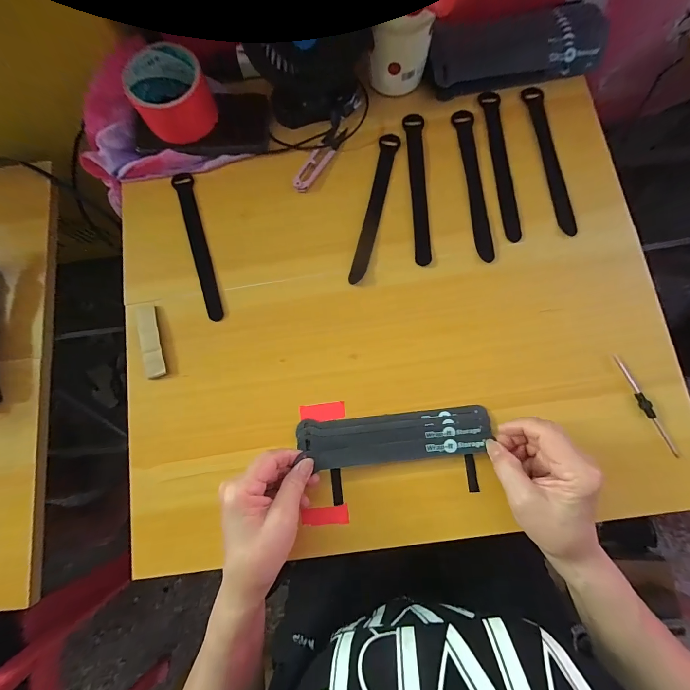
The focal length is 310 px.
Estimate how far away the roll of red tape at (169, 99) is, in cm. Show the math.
Endpoints: (141, 49), (198, 141)
Physical span ≈ 12.5 cm
Apparent span = √((198 − 141)² + (141 − 49)²) = 108 px
Distance from the camera = focal length × physical span ÷ apparent span = 310 × 12.5 ÷ 108 = 35.9 cm
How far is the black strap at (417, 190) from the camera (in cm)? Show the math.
Endpoints: (412, 114), (421, 266)
Physical span ≈ 18.0 cm
Apparent span = √((421 − 412)² + (266 − 114)²) = 152 px
Distance from the camera = focal length × physical span ÷ apparent span = 310 × 18.0 ÷ 152 = 36.7 cm
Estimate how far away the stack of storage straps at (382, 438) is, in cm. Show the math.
Endpoints: (297, 446), (492, 430)
Physical span ≈ 20.4 cm
Apparent span = √((492 − 297)² + (446 − 430)²) = 196 px
Distance from the camera = focal length × physical span ÷ apparent span = 310 × 20.4 ÷ 196 = 32.3 cm
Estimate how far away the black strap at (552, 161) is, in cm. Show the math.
Endpoints: (530, 86), (568, 235)
Physical span ≈ 18.0 cm
Apparent span = √((568 − 530)² + (235 − 86)²) = 154 px
Distance from the camera = focal length × physical span ÷ apparent span = 310 × 18.0 ÷ 154 = 36.2 cm
